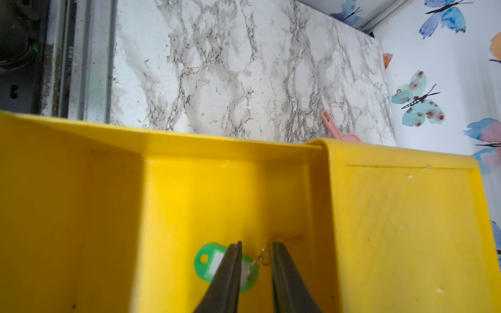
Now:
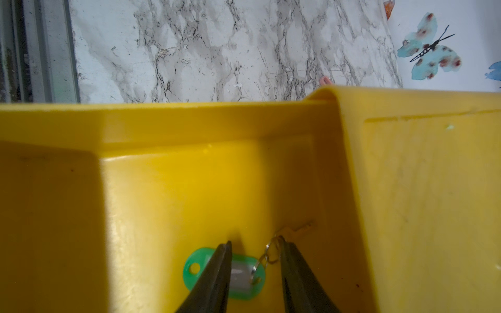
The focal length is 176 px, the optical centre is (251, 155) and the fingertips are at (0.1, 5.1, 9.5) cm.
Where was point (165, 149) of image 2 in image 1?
[194, 160]
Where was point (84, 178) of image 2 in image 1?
[131, 173]
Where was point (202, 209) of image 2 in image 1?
[216, 212]
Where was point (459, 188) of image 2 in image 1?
[412, 225]
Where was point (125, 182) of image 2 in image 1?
[160, 180]
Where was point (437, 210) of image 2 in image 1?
[393, 238]
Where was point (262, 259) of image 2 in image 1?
[257, 259]
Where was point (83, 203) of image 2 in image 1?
[128, 193]
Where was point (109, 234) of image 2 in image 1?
[143, 220]
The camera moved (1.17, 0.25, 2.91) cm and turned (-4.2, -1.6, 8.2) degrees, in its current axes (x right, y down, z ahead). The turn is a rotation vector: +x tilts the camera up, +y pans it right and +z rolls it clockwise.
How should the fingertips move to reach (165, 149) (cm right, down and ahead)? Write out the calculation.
In image 1: (194, 160)
Lens distortion: small
Corrected for the turn = (194, 160) rotated by (4.2, 1.6, -8.2) degrees = (200, 155)
Parallax in x = 200 - 165 = 35 px
Pixels from centre = 200 - 251 = -51 px
Depth = (focal length * move right - pixels from centre * move ahead) / parallax = (176 * 1.17 - (-51) * 2.91) / 35 = (205.92 - (-148.41)) / 35 = 354.33 / 35 = 10.1 cm
Right of the camera = (x - centre x) * depth / focal length = (165 - 251) * 10.1 / 176 = -4.9 cm
Down from the camera = (y - centre y) * depth / focal length = (149 - 155) * 10.1 / 176 = -0.3 cm
Offset = (right, down, depth) - fingertips = (-4.9, -0.3, 10.1) - (0.1, 5.1, 9.5) = (-5.0, -5.4, 0.6) cm
Between the fingers? no
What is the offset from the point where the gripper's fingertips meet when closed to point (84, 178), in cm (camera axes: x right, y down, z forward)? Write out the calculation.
In image 1: (131, 173)
Lens distortion: small
Corrected for the turn = (131, 173) rotated by (4.2, 1.6, -8.2) degrees = (142, 176)
Parallax in x = 142 - 84 = 58 px
Pixels from centre = 142 - 251 = -109 px
Depth = (focal length * move right - pixels from centre * move ahead) / parallax = (176 * 1.17 - (-109) * 2.91) / 58 = (205.92 - (-317.19)) / 58 = 523.11 / 58 = 9.0 cm
Right of the camera = (x - centre x) * depth / focal length = (84 - 251) * 9.0 / 176 = -8.5 cm
Down from the camera = (y - centre y) * depth / focal length = (178 - 155) * 9.0 / 176 = 1.2 cm
Offset = (right, down, depth) - fingertips = (-8.5, 1.2, 9.0) - (0.1, 5.1, 9.5) = (-8.6, -3.9, -0.5) cm
Between the fingers? no
